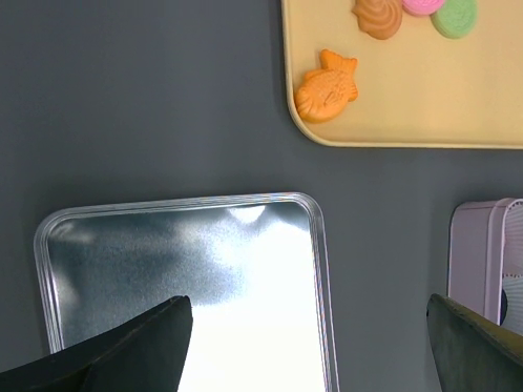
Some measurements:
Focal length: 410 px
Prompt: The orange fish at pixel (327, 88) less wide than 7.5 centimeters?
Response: yes

